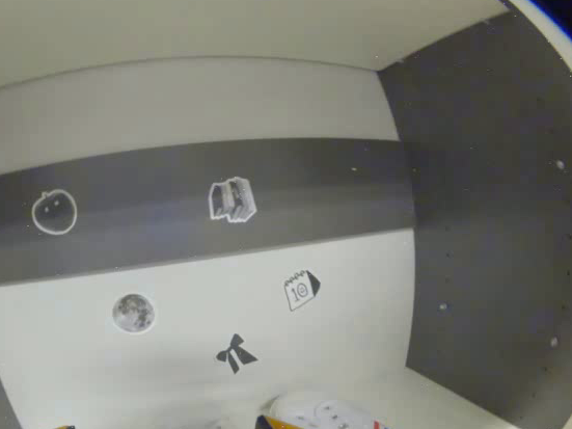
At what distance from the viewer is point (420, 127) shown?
0.381 m

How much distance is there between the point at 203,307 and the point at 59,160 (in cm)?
20.8

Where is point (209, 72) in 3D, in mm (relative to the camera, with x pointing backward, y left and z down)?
(-303, 63, -164)

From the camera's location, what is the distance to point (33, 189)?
22.7 cm

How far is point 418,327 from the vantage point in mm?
404

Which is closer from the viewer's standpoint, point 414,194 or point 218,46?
point 218,46

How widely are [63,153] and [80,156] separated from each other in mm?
16

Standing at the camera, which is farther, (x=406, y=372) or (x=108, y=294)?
(x=406, y=372)

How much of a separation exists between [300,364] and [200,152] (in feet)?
0.903

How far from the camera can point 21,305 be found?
0.712 feet

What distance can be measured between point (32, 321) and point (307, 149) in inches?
13.23

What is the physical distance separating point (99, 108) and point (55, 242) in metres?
0.148

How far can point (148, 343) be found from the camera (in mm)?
270

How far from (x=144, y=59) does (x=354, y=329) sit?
400mm

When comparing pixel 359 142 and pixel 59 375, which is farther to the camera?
pixel 359 142

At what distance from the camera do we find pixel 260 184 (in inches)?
12.56

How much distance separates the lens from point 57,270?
23.5 cm

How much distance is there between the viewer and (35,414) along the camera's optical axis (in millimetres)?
211

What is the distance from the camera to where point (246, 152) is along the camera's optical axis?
0.314m

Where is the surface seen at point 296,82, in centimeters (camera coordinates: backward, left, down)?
(-34.5, -2.4, -16.3)

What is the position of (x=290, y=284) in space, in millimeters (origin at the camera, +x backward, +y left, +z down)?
(-332, -6, 78)
